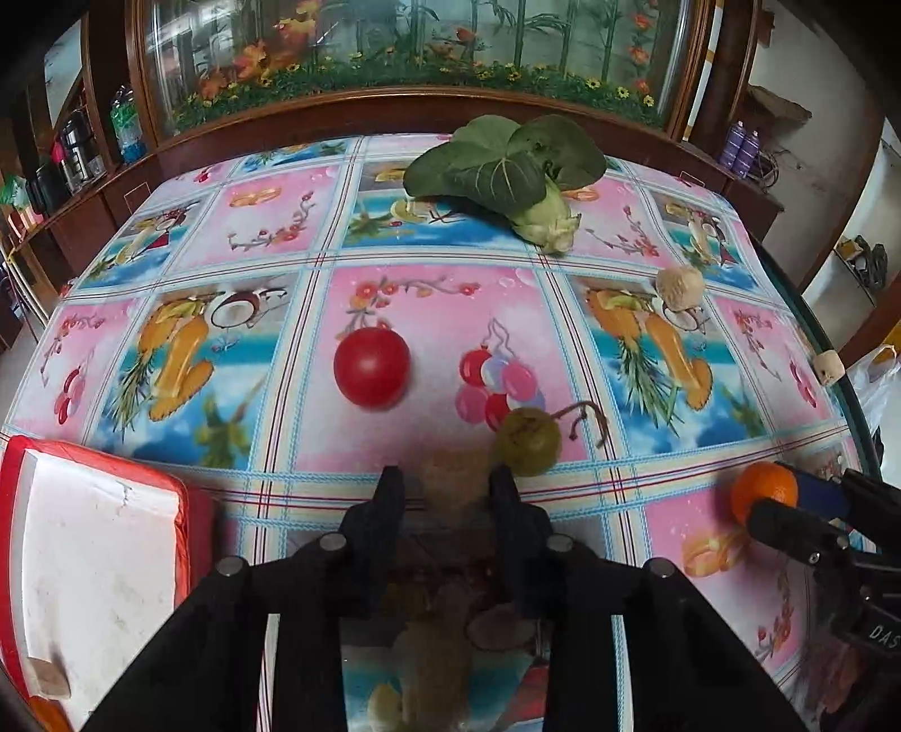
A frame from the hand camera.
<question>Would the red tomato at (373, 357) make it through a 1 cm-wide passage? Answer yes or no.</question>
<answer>no</answer>
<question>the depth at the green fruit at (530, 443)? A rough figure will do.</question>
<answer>Approximately 12 cm.</answer>
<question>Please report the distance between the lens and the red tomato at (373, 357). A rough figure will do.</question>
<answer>Maybe 13 cm.</answer>
